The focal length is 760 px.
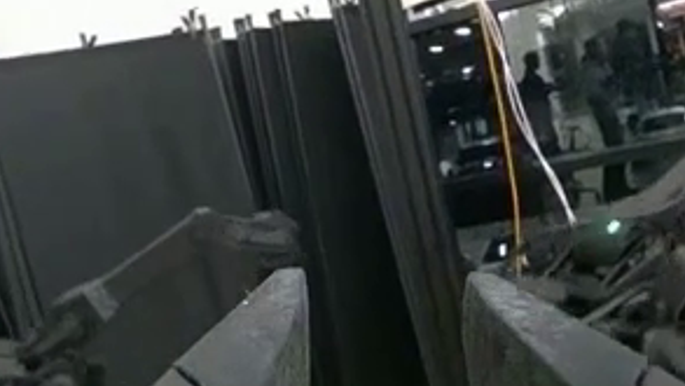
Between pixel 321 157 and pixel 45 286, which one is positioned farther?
pixel 321 157

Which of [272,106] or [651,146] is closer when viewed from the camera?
[272,106]

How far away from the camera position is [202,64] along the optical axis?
2841 millimetres

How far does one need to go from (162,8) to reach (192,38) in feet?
1.209

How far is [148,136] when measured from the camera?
2613 millimetres

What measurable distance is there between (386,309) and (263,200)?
2.368ft

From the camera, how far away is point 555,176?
12.219 ft

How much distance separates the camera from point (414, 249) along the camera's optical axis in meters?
0.811

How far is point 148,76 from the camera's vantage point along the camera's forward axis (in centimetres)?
265.8

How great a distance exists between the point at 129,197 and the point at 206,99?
51.3cm

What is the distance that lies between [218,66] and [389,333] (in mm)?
1317

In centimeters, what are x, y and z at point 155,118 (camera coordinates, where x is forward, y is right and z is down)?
(264.1, -65.8, -26.3)

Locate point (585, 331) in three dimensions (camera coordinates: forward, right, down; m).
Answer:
(0.084, 0.027, 0.015)

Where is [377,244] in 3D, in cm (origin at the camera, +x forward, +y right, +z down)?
(325.1, 14.7, 21.7)

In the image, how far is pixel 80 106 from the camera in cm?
245.5

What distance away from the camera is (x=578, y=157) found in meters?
3.714

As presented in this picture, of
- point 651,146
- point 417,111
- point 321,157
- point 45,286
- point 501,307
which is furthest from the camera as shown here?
point 651,146

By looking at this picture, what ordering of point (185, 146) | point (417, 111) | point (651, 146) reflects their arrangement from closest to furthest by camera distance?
1. point (417, 111)
2. point (185, 146)
3. point (651, 146)

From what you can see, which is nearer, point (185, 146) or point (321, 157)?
point (185, 146)

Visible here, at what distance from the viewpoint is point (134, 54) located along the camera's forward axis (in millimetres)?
2634

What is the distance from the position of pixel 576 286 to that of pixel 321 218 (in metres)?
2.517

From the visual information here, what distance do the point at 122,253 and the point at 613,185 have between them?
2.370 m

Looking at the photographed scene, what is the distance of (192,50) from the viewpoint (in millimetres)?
2821
